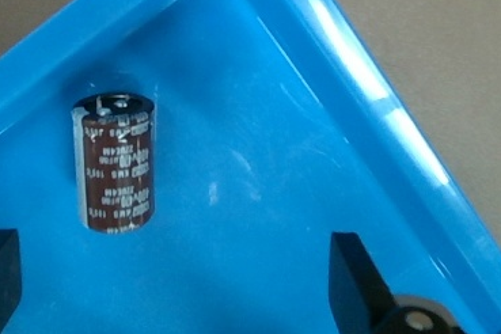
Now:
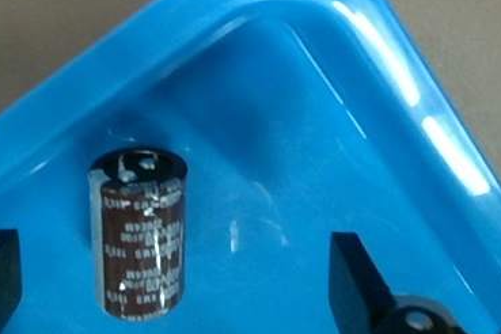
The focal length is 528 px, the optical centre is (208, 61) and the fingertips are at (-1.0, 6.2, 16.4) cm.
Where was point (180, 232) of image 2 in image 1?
[148, 157]
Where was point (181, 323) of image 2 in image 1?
[152, 246]
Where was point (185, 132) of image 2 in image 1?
[152, 79]
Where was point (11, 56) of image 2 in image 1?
[3, 16]
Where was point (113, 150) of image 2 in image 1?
[92, 94]
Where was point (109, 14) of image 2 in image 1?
out of view
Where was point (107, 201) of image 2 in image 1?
[88, 130]
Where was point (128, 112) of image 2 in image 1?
[103, 62]
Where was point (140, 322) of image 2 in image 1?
[117, 235]
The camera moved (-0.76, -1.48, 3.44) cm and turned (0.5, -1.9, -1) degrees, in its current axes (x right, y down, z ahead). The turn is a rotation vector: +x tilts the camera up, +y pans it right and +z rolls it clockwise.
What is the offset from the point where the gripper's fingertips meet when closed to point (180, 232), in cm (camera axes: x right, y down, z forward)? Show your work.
Match in image 1: (148, 157)
Lens distortion: small
Without the rotation = (148, 157) rotated by (-0.5, 1.9, 1) degrees = (164, 161)
Shift in y = 161 - 232 = -71 px
Pixels from centre = 161 - 61 = 100 px
Depth = (focal length × move down - pixels from centre × move ahead) / shift = (528 × (-1.48) - 100 × 3.44) / (-71) = (-781.44 - 344) / (-71) = -1125.44 / (-71) = 15.9 cm
Right of the camera = (x - centre x) × depth / focal length = (180 - 208) × 15.9 / 528 = -0.8 cm
Down from the camera = (y - centre y) × depth / focal length = (232 - 61) × 15.9 / 528 = 5.1 cm
Offset = (right, down, depth) - fingertips = (-0.8, 5.1, 15.9) - (-1.0, 6.2, 16.4) = (0.2, -1.1, -0.5) cm
Between the fingers? maybe
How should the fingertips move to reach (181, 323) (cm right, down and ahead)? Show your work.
Match in image 1: (152, 246)
Lens distortion: small
Without the rotation = (152, 246) rotated by (-0.5, 1.9, 1) degrees = (166, 250)
Shift in y = 250 - 323 = -73 px
Pixels from centre = 250 - 61 = 189 px
Depth = (focal length × move down - pixels from centre × move ahead) / shift = (528 × (-1.48) - 189 × 3.44) / (-73) = (-781.44 - 650.16) / (-73) = -1431.6 / (-73) = 19.6 cm
Right of the camera = (x - centre x) × depth / focal length = (181 - 208) × 19.6 / 528 = -1.0 cm
Down from the camera = (y - centre y) × depth / focal length = (323 - 61) × 19.6 / 528 = 9.7 cm
Offset = (right, down, depth) - fingertips = (-1.0, 9.7, 19.6) - (-1.0, 6.2, 16.4) = (0.0, 3.5, 3.2) cm
Between the fingers? no
